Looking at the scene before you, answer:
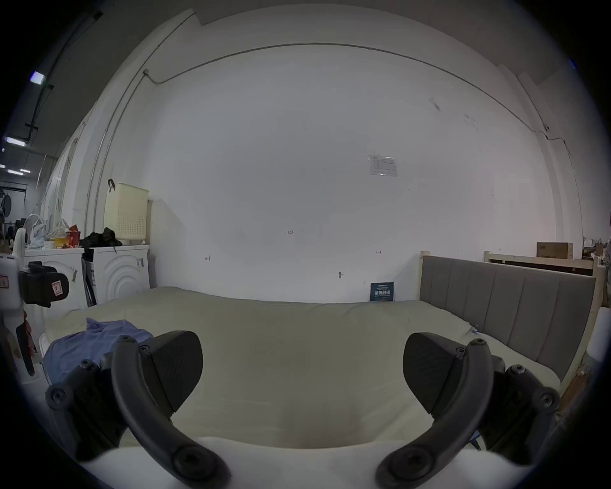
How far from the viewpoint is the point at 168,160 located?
1.236 m

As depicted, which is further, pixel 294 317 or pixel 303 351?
pixel 294 317

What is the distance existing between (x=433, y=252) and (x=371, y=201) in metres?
0.634

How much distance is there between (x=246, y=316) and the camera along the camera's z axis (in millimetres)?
867

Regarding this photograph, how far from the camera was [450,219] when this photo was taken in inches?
45.18

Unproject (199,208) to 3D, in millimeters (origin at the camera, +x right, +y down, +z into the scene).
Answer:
(-823, -286, 1228)

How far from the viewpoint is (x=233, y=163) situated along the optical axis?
3.973ft

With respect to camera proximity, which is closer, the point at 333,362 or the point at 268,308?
the point at 333,362

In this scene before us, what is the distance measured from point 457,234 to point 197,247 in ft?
6.861

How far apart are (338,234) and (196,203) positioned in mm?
1104

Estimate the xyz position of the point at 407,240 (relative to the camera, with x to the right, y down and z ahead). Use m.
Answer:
(0.729, -0.034, 1.168)

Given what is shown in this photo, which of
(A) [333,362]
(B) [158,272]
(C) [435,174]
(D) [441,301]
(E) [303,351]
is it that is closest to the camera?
(A) [333,362]

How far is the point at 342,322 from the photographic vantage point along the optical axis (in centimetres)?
81.4

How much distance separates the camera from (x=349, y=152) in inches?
46.35

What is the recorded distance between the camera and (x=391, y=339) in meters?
0.604

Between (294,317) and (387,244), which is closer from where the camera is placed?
(294,317)

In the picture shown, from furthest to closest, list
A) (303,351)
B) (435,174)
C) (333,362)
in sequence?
(435,174) → (303,351) → (333,362)

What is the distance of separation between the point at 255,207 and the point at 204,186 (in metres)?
0.483

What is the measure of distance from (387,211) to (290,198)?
0.682 m

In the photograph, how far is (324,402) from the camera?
1.072 ft

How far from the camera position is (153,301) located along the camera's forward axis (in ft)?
2.718

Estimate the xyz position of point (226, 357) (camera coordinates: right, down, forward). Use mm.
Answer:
(-264, 375, 488)

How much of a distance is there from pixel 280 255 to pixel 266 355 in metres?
0.736
